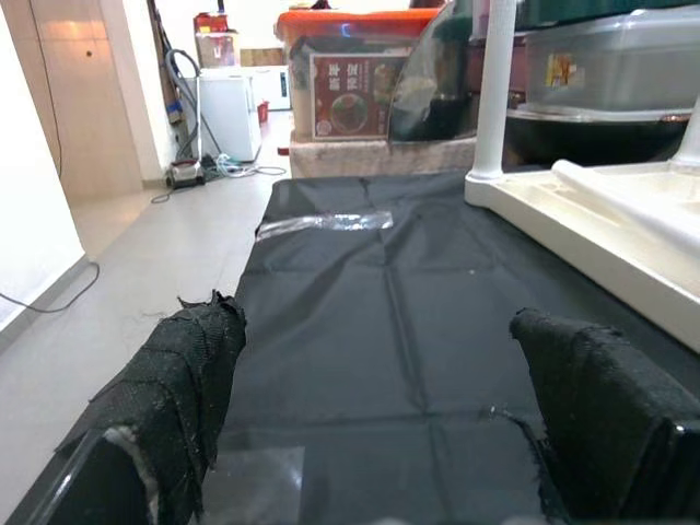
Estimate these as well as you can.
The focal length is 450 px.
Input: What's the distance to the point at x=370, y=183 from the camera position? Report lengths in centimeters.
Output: 75.2 centimeters
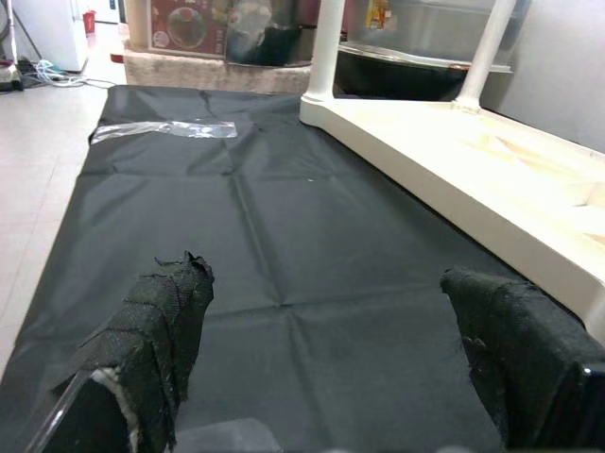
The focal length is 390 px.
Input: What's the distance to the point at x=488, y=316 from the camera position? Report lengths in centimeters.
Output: 8.6 centimeters
